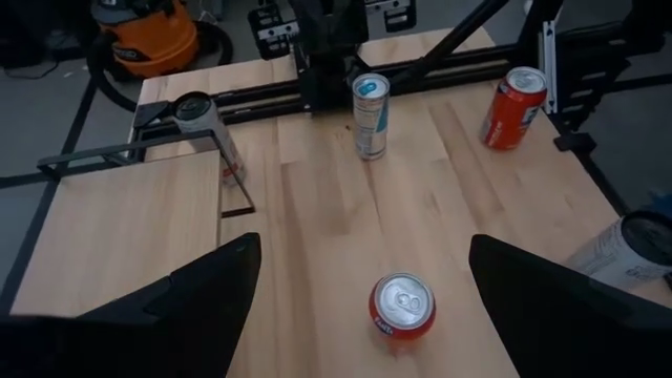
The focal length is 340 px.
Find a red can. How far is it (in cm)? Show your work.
Pixel: (521, 88)
Opposite edges: (493, 148), (533, 69)
Size in the image = √((533 − 493)² + (148 − 69)²) = 89 px
True size ≈ 13.0 cm
Depth = focal length × true size / size in the image = 340 × 13.0 / 89 = 49.7 cm
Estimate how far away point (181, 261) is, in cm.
33.5
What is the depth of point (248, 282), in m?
0.095
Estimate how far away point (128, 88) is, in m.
2.089
